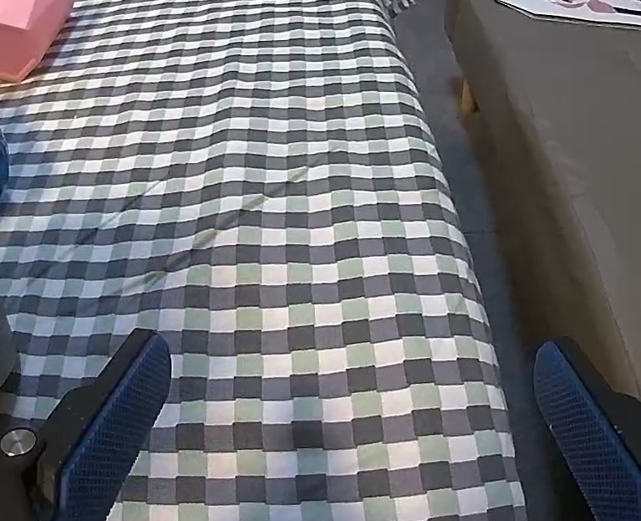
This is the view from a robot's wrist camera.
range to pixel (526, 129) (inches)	23.6
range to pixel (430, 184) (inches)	9.2
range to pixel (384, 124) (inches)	10.2
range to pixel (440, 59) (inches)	45.4
